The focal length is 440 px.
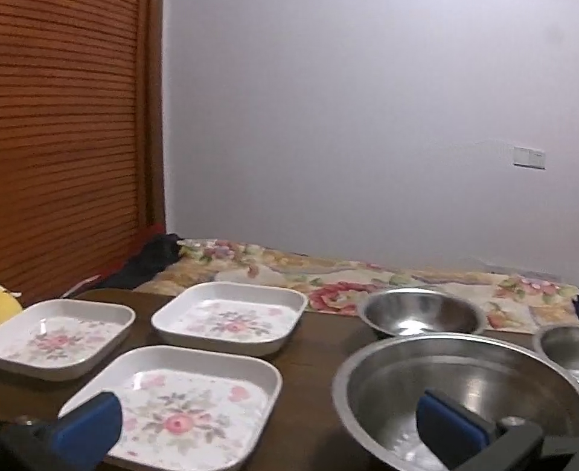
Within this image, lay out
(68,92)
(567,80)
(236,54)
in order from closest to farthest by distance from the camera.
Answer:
(68,92) < (567,80) < (236,54)

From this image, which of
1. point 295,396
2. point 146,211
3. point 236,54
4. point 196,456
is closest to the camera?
point 196,456

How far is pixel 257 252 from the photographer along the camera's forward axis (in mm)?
1607

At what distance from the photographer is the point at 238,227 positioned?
248.1 centimetres

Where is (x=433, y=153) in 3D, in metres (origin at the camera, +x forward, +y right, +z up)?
(2.108, 0.711, 0.414)

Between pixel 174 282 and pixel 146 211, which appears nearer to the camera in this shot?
pixel 174 282

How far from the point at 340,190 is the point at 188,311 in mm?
1840

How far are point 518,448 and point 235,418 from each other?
0.879 ft

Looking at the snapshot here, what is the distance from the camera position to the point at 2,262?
35.24 inches

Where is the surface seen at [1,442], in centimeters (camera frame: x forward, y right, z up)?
(6.8, -5.8, -4.0)

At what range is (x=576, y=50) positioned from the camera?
1.766 metres

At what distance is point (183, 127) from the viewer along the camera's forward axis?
2450mm

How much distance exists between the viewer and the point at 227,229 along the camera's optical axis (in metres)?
2.503

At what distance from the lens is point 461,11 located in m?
1.907

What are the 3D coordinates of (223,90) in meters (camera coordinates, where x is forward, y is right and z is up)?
(2.339, -0.351, 0.796)

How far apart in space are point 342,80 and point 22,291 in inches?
69.47

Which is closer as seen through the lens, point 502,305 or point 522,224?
point 502,305

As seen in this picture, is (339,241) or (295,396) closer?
(295,396)

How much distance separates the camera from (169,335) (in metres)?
0.419

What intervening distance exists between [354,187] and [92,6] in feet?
5.016

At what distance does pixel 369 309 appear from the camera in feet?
1.493

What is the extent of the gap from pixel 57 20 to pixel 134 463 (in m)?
1.152

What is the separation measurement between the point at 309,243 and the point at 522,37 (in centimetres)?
158.5
